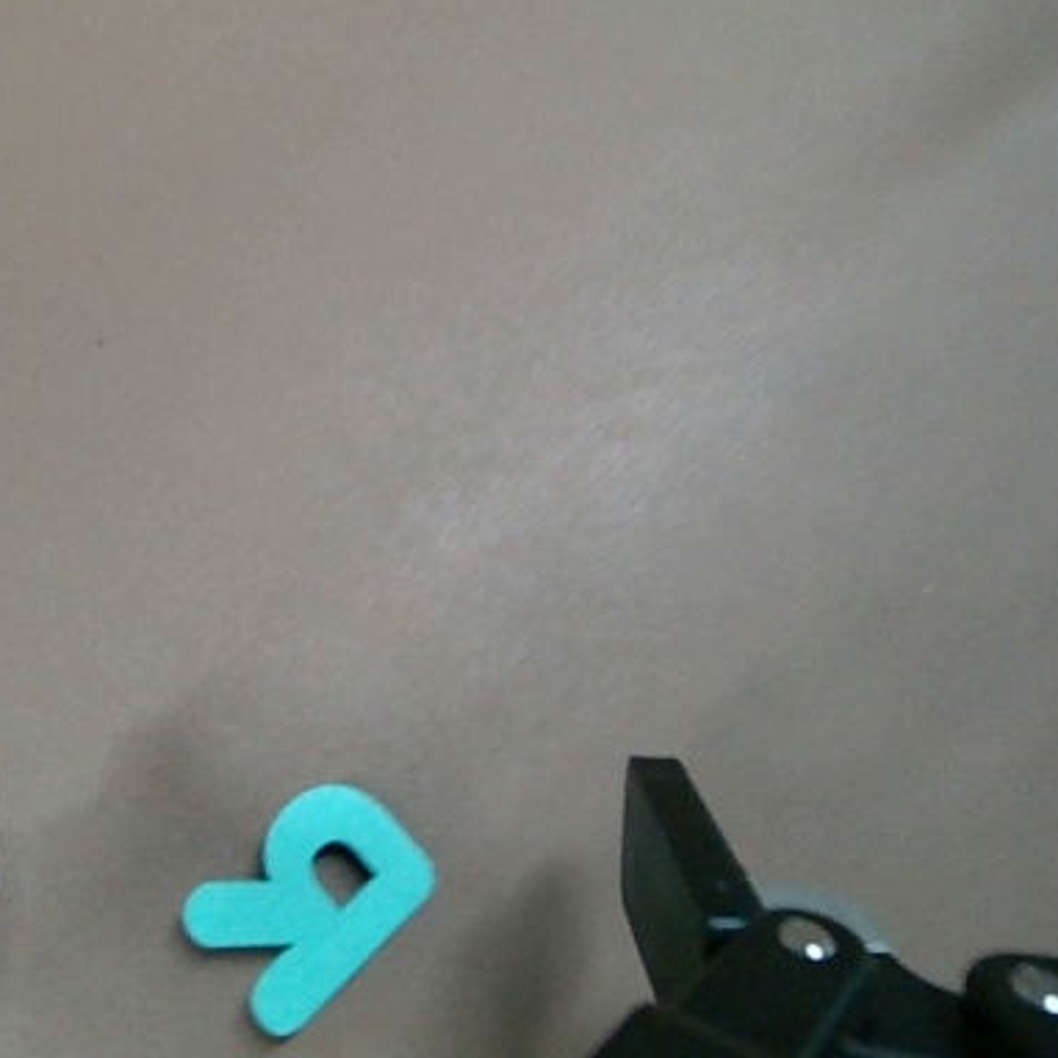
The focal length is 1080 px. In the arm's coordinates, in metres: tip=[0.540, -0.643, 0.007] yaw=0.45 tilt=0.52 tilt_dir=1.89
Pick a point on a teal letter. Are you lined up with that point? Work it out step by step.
Teal letter: at (314, 907)
Spot straight below the gripper: (309, 811)
Offset right in the image ≈ 0.000 m
Offset up in the image ≈ -0.013 m
Image right, in the arm's axes = (cos(yaw), sin(yaw)) = (cos(0.45), sin(0.45)) = (0.900, 0.435)
Image up, in the arm's axes = (-sin(yaw), cos(yaw)) = (-0.435, 0.900)
Move = offset right * image right + offset up * image up = 0.000 * (0.900, 0.435) + (-0.013) * (-0.435, 0.900) = (0.006, -0.012) m
Goal = tip + move = (0.540, -0.643) + (0.006, -0.012) = (0.546, -0.655) m
Distance to move = sqrt(0.006^2 + (-0.012)^2) = 0.013 m
Lined up (within 0.02 m)? 0.013 < 0.02, so yes
